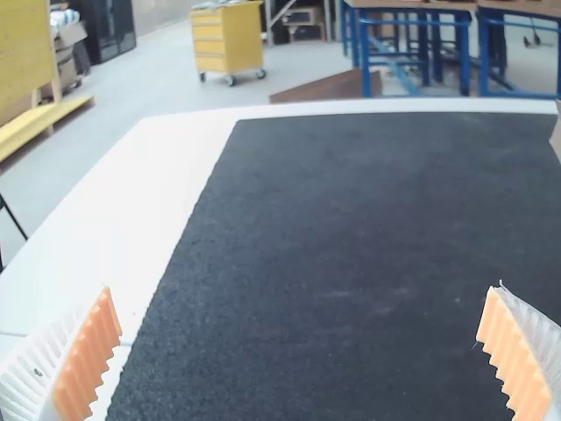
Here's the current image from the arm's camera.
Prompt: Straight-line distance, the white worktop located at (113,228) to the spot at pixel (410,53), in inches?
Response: approx. 173.2 in

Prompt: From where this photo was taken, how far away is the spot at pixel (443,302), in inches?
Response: approx. 16.3 in

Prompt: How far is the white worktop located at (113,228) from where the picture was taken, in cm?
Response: approx. 61.3 cm

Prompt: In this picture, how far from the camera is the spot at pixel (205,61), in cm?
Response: approx. 508.4 cm

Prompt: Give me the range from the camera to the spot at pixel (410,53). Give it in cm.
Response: approx. 446.6 cm

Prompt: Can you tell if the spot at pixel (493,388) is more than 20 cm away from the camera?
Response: yes

